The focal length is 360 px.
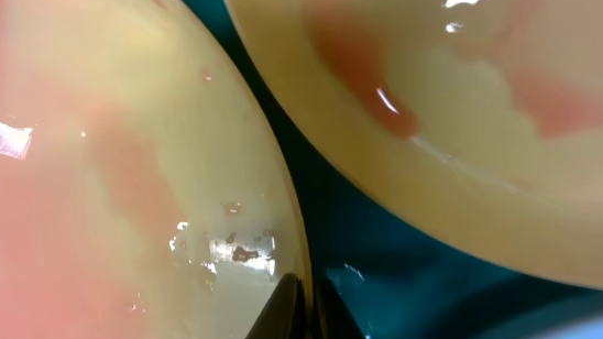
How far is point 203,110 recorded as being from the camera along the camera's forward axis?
0.333 ft

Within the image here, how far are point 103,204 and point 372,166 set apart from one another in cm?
8.6

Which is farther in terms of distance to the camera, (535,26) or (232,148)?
(232,148)

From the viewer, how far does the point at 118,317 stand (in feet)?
0.40

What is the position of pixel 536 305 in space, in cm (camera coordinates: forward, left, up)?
(10.0, -6.7, -3.9)

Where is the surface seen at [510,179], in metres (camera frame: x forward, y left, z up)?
(0.091, -0.054, -0.003)

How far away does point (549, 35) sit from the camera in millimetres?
81

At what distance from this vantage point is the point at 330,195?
10.3cm

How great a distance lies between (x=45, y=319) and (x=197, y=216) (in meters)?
0.07

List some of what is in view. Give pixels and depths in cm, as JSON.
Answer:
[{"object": "back plate", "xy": [451, 99], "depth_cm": 8.9}]

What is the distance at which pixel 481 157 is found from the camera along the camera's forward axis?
9.1 centimetres

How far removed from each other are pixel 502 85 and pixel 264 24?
0.06m

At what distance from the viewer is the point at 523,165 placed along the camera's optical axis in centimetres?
9.0

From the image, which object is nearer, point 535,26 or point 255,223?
point 535,26

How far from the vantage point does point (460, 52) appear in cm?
8.6

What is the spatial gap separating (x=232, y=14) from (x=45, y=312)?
12.2 cm

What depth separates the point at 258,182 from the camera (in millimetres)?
103
